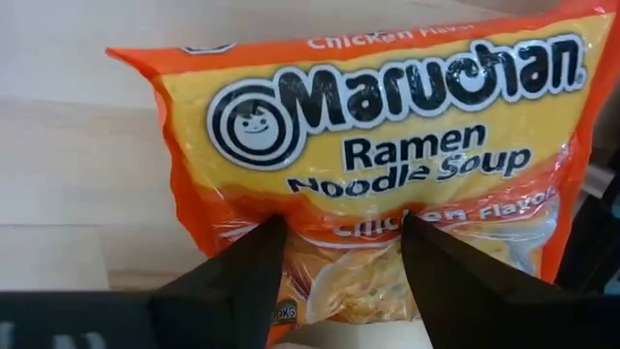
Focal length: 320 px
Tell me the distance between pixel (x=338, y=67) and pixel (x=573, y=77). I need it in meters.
0.061
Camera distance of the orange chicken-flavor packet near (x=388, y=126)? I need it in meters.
0.077
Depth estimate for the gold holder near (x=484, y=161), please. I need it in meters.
gold holder not visible
